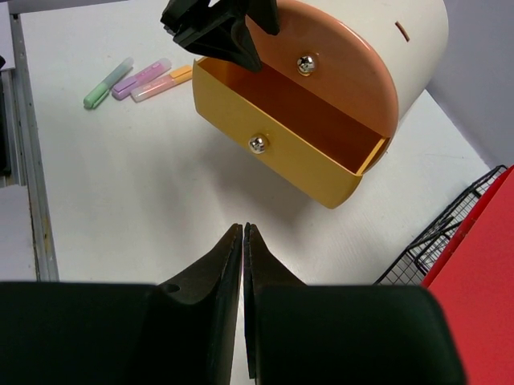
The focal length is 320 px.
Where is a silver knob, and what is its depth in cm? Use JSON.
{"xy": [306, 63], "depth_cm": 31.1}
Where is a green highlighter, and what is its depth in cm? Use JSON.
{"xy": [99, 94], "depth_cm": 51.3}
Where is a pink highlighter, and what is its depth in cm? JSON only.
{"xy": [122, 90], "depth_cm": 52.3}
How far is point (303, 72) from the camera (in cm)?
31.6
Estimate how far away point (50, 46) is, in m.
0.565
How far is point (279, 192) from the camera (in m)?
0.485
